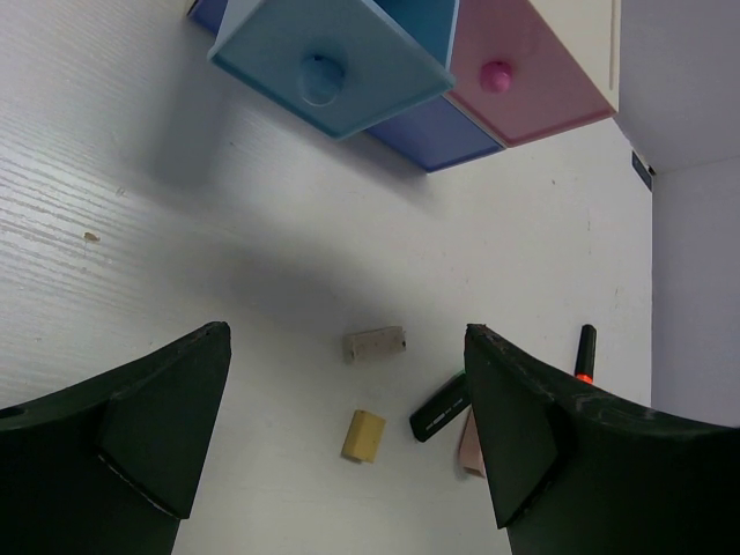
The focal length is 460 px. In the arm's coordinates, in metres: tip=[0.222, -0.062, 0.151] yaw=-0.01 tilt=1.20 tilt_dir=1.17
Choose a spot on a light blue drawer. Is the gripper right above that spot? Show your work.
Light blue drawer: pixel (338, 63)
Where the gripper would land: (176, 340)
Gap right in the image ~ 0.007 m
Gap up in the image ~ 0.107 m
Image right, in the arm's axes = (cos(yaw), sin(yaw)) = (cos(-0.01), sin(-0.01)) = (1.000, -0.010)
Image up, in the arm's axes = (-sin(yaw), cos(yaw)) = (0.010, 1.000)
Move = gap right * image right + gap up * image up = 0.007 * (1.000, -0.010) + 0.107 * (0.010, 1.000) = (0.008, 0.107) m
Goal = tip + move = (0.222, -0.062) + (0.008, 0.107) = (0.230, 0.045) m
Length of the move = sqrt(0.008**2 + 0.107**2) = 0.107 m
Lined up (within 0.02 m)? 0.107 >= 0.02, so no
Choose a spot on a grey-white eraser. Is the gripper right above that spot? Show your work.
Grey-white eraser: pixel (368, 346)
Where the gripper would land: (176, 340)
Gap right in the image ~ 0.135 m
Gap up in the image ~ -0.003 m
Image right, in the arm's axes = (cos(yaw), sin(yaw)) = (cos(-0.01), sin(-0.01)) = (1.000, -0.010)
Image up, in the arm's axes = (-sin(yaw), cos(yaw)) = (0.010, 1.000)
Move = gap right * image right + gap up * image up = 0.135 * (1.000, -0.010) + (-0.003) * (0.010, 1.000) = (0.135, -0.004) m
Goal = tip + move = (0.222, -0.062) + (0.135, -0.004) = (0.357, -0.066) m
Length of the move = sqrt(0.135**2 + (-0.004)**2) = 0.135 m
Lined up (within 0.02 m)? 0.135 >= 0.02, so no
